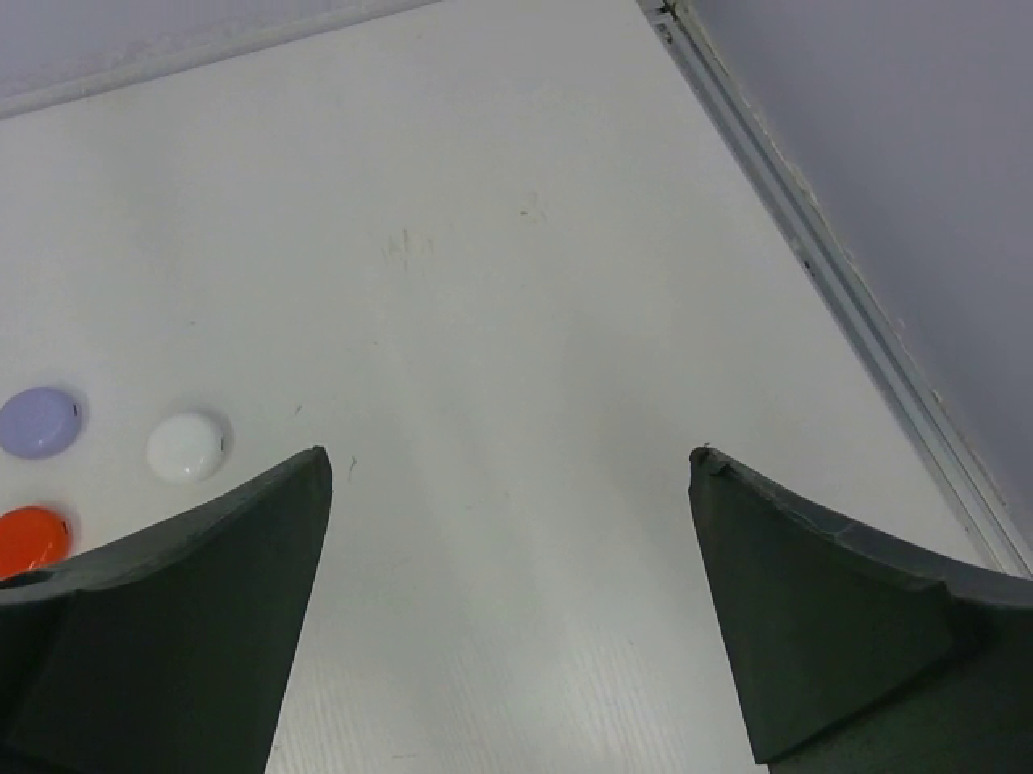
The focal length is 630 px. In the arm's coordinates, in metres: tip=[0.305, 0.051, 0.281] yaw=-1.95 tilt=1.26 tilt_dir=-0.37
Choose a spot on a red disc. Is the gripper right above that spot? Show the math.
Red disc: at (34, 532)
Going straight down, the gripper lands at: (520, 568)
Offset right in the picture ≈ -0.301 m
Offset up in the picture ≈ 0.019 m
Picture right, in the arm's axes = (cos(yaw), sin(yaw)) = (cos(-1.95), sin(-1.95)) = (-0.370, -0.929)
Picture up, in the arm's axes = (-sin(yaw), cos(yaw)) = (0.929, -0.370)
Move = offset right × picture right + offset up × picture up = -0.301 × (-0.370, -0.929) + 0.019 × (0.929, -0.370) = (0.129, 0.273) m
Goal = tip + move = (0.305, 0.051) + (0.129, 0.273) = (0.434, 0.324) m
Length of the move = √(0.129² + 0.273²) = 0.302 m
Lined up (within 0.02 m)? 0.302 ≥ 0.02, so no
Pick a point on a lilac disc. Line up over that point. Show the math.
Lilac disc: at (41, 420)
Going straight down, the gripper lands at: (520, 568)
Offset right in the picture ≈ -0.317 m
Offset up in the picture ≈ 0.092 m
Picture right, in the arm's axes = (cos(yaw), sin(yaw)) = (cos(-1.95), sin(-1.95)) = (-0.370, -0.929)
Picture up, in the arm's axes = (-sin(yaw), cos(yaw)) = (0.929, -0.370)
Move = offset right × picture right + offset up × picture up = -0.317 × (-0.370, -0.929) + 0.092 × (0.929, -0.370) = (0.203, 0.260) m
Goal = tip + move = (0.305, 0.051) + (0.203, 0.260) = (0.508, 0.311) m
Length of the move = √(0.203² + 0.260²) = 0.330 m
Lined up already (within 0.02 m)? 0.330 ≥ 0.02, so no
